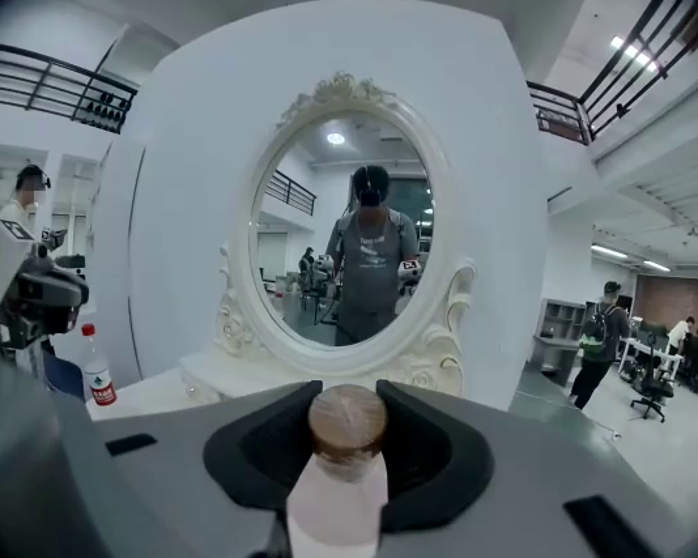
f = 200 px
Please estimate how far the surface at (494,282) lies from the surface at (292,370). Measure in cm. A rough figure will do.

Around 47 cm.

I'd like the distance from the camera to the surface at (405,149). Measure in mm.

Around 362 mm.

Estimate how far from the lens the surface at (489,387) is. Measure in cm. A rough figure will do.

Maybe 32 cm.

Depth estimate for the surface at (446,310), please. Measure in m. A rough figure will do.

About 0.33 m from the camera.

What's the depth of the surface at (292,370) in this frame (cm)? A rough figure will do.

Roughly 44 cm from the viewpoint.

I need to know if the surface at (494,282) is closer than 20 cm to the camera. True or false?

false

